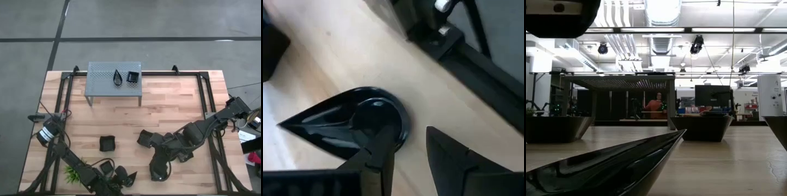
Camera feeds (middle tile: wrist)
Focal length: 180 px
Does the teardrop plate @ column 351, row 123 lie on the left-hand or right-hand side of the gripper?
left
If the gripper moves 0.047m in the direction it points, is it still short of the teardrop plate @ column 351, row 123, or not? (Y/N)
N
